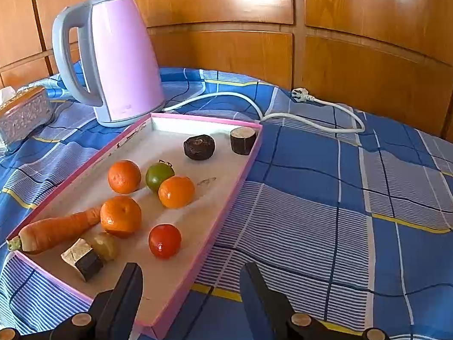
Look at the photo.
Prompt: Pushing it away from the image centre, which direction does the silver tissue box @ column 16, row 118 go: left or right?
(A) right
(B) left
Response: (B) left

Prompt: Would pushing the green fruit @ column 159, row 176 toward the carrot send it rightward in this image?
(A) no
(B) yes
Response: (A) no

Prompt: If the dark round fruit @ column 199, row 147 had been mistakenly moved to exactly where the carrot is, which way would it need to go back in the image, right or left?
(A) left
(B) right
Response: (B) right

Prompt: For which would a laser rangefinder at the camera measure a shorter light flight time: the dark round fruit @ column 199, row 147 or the red tomato @ column 165, row 241?
(A) the red tomato
(B) the dark round fruit
Response: (A) the red tomato

Prompt: If I tell a helper to swap the dark round fruit @ column 199, row 147 with the pink kettle, in which direction would they carry the dark round fruit @ column 199, row 147 across the image, right or left?
(A) right
(B) left
Response: (B) left

